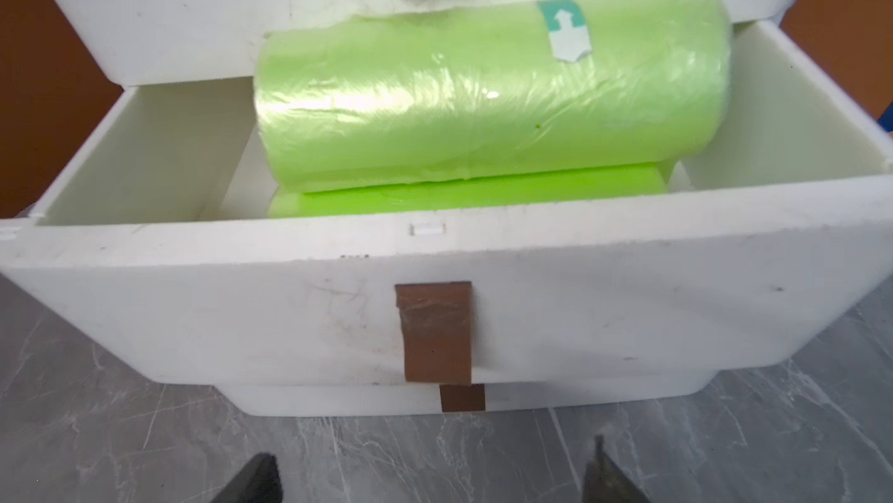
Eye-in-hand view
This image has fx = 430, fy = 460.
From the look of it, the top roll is 5 inches from the camera.
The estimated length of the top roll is 5 inches.
